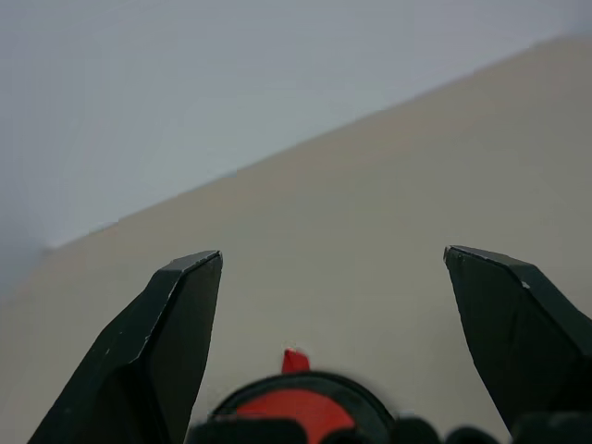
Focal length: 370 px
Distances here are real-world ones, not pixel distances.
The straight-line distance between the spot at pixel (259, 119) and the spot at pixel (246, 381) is 47.2 centimeters.
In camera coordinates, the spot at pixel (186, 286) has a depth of 7.4 centimeters.
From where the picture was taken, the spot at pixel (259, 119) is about 63.8 centimeters away.
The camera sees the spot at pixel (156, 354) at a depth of 6.1 centimeters.
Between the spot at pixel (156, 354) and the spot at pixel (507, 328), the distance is 6.8 centimeters.
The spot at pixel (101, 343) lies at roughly 6.1 centimeters from the camera.
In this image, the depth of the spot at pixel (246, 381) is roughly 27.3 centimeters.
